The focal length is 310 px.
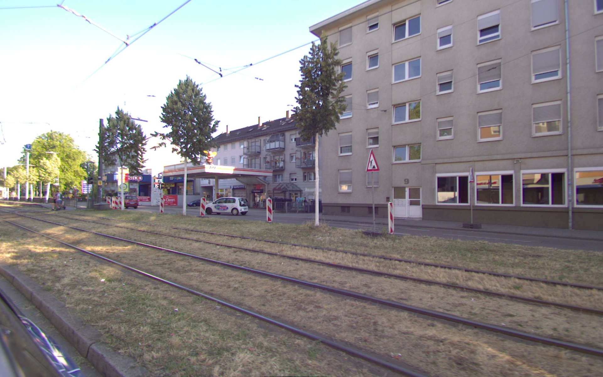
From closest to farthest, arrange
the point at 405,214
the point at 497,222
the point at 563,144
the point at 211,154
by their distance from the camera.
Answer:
the point at 563,144 < the point at 497,222 < the point at 405,214 < the point at 211,154

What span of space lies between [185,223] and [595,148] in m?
20.0

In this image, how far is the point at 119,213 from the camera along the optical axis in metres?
24.8

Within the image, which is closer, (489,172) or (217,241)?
(217,241)

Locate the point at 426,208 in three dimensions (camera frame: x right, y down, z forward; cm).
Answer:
(803, 124, 1935)

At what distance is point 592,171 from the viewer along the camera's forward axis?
575 inches

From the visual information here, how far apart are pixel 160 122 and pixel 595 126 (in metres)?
22.2

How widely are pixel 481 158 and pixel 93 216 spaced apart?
26.9 m

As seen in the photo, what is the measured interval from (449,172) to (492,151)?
2.44 m

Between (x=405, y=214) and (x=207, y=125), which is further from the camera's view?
(x=405, y=214)

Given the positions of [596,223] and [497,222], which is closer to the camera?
[596,223]

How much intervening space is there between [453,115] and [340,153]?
8115 millimetres

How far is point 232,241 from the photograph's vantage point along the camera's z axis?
10747 mm

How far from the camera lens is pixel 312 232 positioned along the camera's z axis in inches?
463

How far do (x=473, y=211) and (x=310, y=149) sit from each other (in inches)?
1210

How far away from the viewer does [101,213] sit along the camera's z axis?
2658cm

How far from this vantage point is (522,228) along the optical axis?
51.9 feet

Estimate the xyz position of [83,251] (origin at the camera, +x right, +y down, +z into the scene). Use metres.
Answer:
(-5.79, 1.69, 8.50)

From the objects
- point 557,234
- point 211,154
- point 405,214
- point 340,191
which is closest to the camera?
point 557,234

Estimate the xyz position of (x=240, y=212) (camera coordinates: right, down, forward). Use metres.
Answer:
(-4.47, 1.91, 24.84)

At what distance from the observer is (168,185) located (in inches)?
2885

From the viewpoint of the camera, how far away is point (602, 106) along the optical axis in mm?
14467

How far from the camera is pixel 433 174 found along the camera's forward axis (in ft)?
62.8
